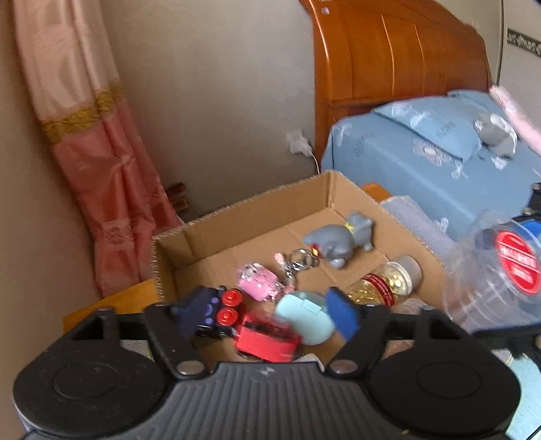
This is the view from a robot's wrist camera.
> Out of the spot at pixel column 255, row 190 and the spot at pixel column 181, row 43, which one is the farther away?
spot at pixel column 255, row 190
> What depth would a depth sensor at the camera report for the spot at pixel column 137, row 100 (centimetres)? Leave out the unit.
73.4
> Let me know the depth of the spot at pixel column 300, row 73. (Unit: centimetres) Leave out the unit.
94.6
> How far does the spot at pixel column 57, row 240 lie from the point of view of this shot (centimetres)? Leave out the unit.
42.0
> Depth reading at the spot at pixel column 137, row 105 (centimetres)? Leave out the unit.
74.4
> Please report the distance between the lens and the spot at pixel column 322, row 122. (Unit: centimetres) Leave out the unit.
96.6
